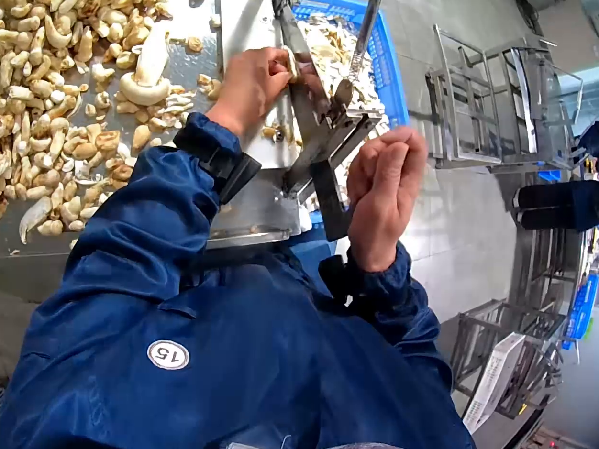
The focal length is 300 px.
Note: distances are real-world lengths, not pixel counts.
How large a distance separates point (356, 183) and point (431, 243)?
61.16 inches

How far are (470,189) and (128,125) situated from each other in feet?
6.129

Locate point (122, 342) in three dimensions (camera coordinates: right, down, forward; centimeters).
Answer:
(-12.4, 9.0, 17.4)

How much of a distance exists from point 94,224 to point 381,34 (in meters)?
0.837

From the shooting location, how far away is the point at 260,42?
1.294 ft

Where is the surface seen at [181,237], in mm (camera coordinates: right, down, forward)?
(-123, 15, 293)

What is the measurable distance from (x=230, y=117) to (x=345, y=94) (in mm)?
136

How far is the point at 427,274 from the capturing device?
166.0 centimetres

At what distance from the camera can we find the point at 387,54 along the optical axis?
0.701 m

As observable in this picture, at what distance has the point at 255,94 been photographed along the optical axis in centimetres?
31.4

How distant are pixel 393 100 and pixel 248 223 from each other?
570mm

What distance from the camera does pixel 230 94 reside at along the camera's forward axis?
31.8 cm

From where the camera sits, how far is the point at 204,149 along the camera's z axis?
30.1 cm

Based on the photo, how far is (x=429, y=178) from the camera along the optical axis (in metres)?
1.566

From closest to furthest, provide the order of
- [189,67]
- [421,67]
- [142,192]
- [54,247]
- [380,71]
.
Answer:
1. [142,192]
2. [54,247]
3. [189,67]
4. [380,71]
5. [421,67]

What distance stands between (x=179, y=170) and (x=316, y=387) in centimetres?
23.3

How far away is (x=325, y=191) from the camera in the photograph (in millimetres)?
374

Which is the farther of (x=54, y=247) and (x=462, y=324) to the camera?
(x=462, y=324)

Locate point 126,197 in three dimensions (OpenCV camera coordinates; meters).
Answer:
(-0.177, -0.026, 0.266)

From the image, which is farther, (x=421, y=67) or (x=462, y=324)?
(x=462, y=324)

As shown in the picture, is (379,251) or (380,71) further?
(380,71)

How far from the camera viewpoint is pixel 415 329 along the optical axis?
34.7 cm

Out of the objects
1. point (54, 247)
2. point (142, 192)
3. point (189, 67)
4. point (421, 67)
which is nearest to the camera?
point (142, 192)
